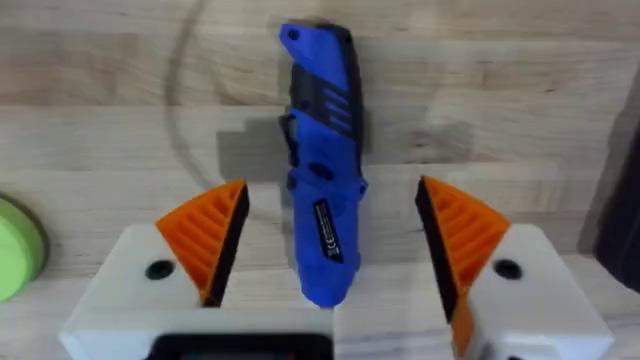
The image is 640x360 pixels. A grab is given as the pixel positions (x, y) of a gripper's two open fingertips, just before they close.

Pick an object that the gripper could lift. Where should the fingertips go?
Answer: [[272, 179], [378, 167]]

